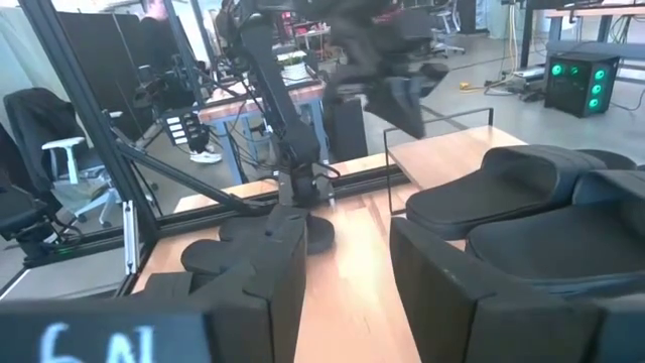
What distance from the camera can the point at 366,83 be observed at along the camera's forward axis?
1.290 ft

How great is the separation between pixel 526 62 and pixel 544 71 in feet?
2.206

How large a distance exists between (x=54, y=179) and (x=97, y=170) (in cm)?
26.1

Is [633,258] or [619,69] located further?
[619,69]

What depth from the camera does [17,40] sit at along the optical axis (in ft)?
7.968

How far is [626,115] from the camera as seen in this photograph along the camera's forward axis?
9.308 ft

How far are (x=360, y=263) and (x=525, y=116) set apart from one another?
3464 mm

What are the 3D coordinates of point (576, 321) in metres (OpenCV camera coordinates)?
(0.030, 0.016, 0.038)

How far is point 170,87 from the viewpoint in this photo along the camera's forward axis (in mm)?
1968

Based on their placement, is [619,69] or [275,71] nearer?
[275,71]

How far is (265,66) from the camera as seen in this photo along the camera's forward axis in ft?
2.140

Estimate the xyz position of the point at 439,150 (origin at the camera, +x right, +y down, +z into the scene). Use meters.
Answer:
(0.201, -0.050, 0.551)

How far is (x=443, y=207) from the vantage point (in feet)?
1.162

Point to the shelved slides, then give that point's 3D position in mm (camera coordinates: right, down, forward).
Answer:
(524, 197), at (216, 18, 343)

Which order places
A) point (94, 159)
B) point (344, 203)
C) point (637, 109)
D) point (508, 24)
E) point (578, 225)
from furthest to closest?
point (508, 24), point (637, 109), point (94, 159), point (344, 203), point (578, 225)

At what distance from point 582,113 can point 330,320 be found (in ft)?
11.843

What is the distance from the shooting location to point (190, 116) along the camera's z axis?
1944 mm

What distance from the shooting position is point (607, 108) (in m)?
2.979
